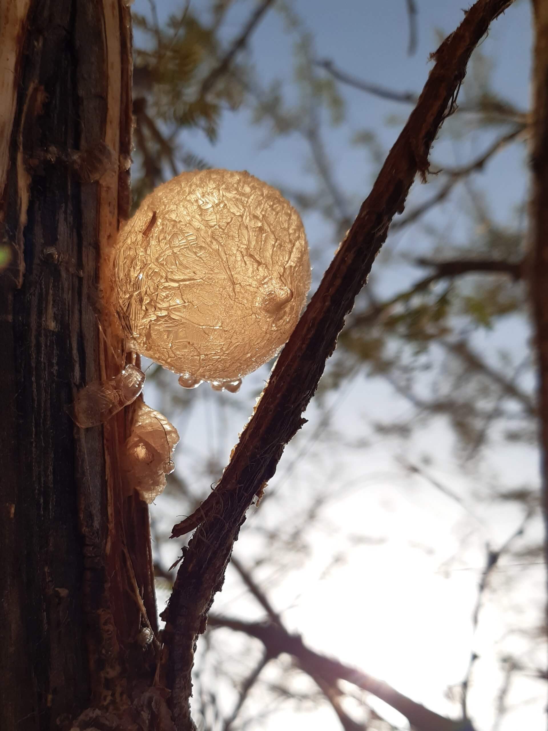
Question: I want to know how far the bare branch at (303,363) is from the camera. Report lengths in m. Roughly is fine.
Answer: approximately 0.15 m

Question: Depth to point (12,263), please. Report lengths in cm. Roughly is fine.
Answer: approximately 15 cm

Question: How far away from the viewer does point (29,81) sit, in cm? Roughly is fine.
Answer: approximately 15 cm

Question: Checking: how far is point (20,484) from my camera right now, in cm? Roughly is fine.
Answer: approximately 14 cm

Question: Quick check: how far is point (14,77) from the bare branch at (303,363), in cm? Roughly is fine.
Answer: approximately 8 cm

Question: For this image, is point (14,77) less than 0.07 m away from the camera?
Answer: no

